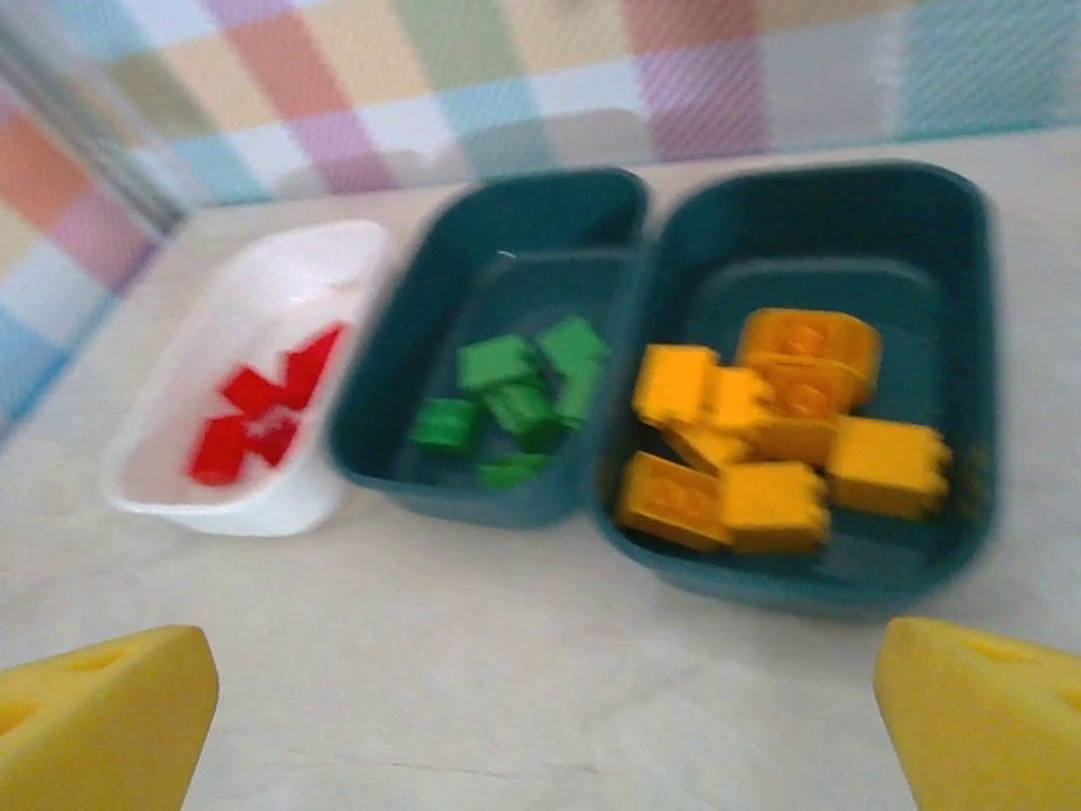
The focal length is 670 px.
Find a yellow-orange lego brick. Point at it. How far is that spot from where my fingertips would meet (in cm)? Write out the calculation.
Where the fingertips would meet: at (543, 658), depth ≈ 9.3 cm
Yellow-orange lego brick: at (669, 499), depth ≈ 31.8 cm
Ahead = object depth - fingertip depth = 31.8 - 9.3 = 22.5 cm
Right of the fingertips ≈ 6.4 cm
Down from the fingertips ≈ 0.9 cm
Distance = √(ahead² + right² + down²) = √(22.5² + 6.4² + 0.9²) = 23.4 cm
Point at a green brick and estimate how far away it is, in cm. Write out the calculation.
Position in the image: (445, 426)
Edge pixels: (439, 453), (450, 398)
Apparent size = √((450 - 439)² + (453 - 398)²) = 56 px
Actual size ≈ 3.6 cm
Distance from the camera = focal length × actual size / apparent size = 670 × 3.6 / 56 = 43.1 cm
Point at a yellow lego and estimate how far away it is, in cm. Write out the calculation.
Position in the image: (884, 468)
Edge pixels: (883, 512), (894, 423)
Apparent size = √((894 - 883)² + (512 - 423)²) = 90 px
Actual size ≈ 4.1 cm
Distance from the camera = focal length × actual size / apparent size = 670 × 4.1 / 90 = 30.5 cm
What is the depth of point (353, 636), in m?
0.376
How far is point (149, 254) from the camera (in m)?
0.794
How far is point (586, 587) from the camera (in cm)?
34.5
